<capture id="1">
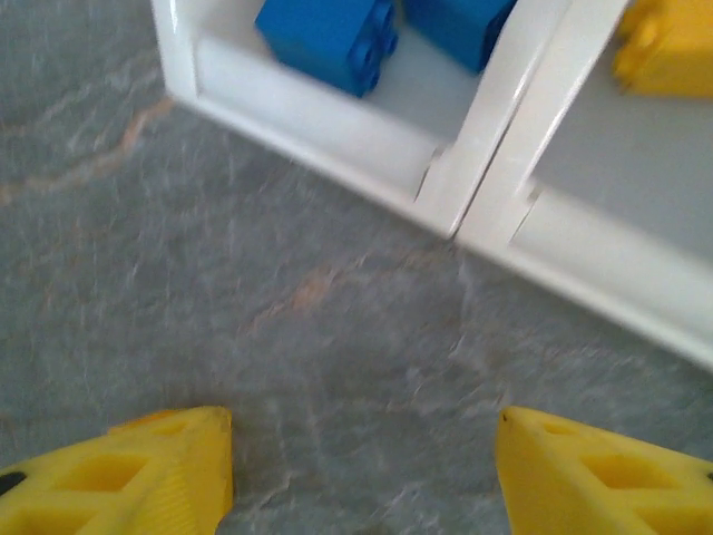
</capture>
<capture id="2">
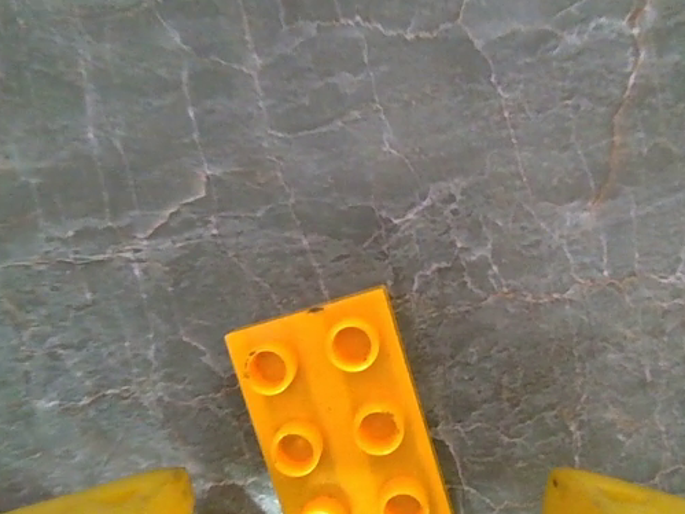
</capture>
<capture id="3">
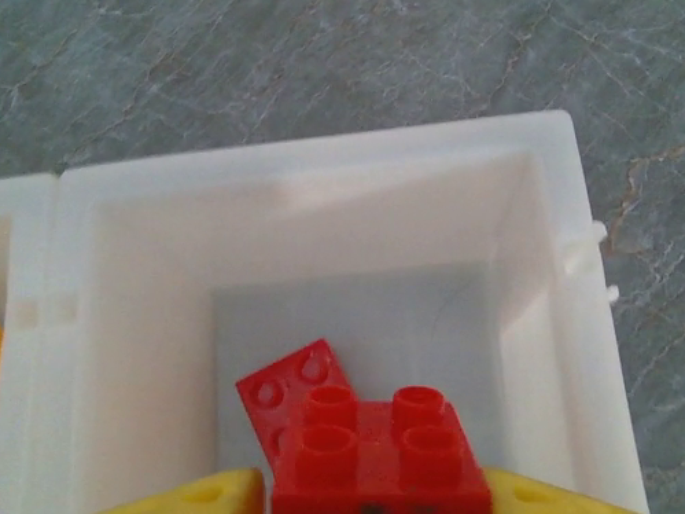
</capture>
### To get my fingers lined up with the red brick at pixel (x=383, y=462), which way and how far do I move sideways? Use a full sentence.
The left/right gap between the gripper fingers and the red brick at pixel (x=383, y=462) measures 0.2 cm right.

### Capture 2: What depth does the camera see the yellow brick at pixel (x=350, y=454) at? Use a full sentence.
The depth of the yellow brick at pixel (x=350, y=454) is 10.0 cm.

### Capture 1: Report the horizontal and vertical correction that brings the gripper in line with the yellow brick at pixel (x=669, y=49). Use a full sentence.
The planar move that aligns the end effector with the yellow brick at pixel (x=669, y=49) is 9.7 cm right and 7.4 cm up.

